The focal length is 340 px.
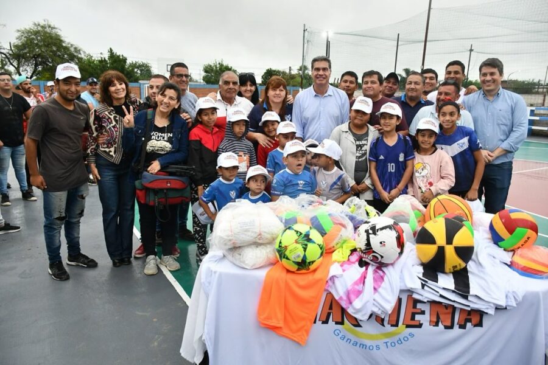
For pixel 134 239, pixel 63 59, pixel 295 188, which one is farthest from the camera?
pixel 63 59

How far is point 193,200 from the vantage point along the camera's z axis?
4.02m

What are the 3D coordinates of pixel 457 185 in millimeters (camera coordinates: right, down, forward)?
(1883, 34, 3463)

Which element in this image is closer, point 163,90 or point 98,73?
point 163,90

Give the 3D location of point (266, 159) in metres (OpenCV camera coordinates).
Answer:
(-0.08, -0.26, 3.73)

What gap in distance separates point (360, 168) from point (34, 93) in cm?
1019

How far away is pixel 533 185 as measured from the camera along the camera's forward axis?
27.0ft

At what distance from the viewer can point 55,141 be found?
3.31 metres

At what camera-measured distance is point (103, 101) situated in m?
3.48

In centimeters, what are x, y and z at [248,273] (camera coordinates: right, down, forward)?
(-16, 55, 204)

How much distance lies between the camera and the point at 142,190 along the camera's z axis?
3471 mm

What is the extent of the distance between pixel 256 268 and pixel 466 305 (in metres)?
1.24

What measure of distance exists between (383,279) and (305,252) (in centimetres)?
51

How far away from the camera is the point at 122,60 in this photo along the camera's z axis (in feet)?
114

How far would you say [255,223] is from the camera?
2.09 metres

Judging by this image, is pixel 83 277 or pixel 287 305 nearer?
pixel 287 305

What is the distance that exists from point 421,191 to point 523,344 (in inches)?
61.7

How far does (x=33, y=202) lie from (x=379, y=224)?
6.55 m

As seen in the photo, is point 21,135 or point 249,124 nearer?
point 249,124

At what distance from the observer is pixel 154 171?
3.39 m

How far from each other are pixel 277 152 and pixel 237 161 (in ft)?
1.49

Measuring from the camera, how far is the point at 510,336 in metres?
2.02

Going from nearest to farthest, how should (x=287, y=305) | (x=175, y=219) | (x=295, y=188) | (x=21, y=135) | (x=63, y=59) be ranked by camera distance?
(x=287, y=305) → (x=295, y=188) → (x=175, y=219) → (x=21, y=135) → (x=63, y=59)
